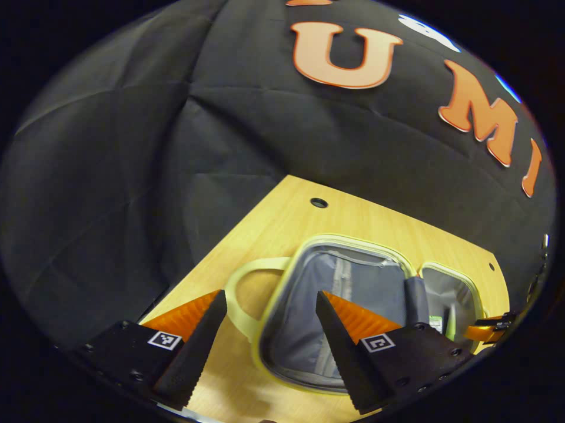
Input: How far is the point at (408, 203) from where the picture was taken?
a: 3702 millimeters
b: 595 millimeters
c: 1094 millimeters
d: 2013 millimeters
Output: b: 595 millimeters
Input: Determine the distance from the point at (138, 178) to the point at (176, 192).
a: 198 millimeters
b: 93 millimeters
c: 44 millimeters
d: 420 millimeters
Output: a: 198 millimeters
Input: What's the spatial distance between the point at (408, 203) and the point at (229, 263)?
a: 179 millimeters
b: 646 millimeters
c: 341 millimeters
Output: b: 646 millimeters
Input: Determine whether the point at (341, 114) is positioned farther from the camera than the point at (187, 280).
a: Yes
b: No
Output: a: Yes
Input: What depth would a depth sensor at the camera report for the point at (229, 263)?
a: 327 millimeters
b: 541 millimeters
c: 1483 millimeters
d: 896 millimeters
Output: a: 327 millimeters
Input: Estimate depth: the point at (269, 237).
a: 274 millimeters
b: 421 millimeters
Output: b: 421 millimeters
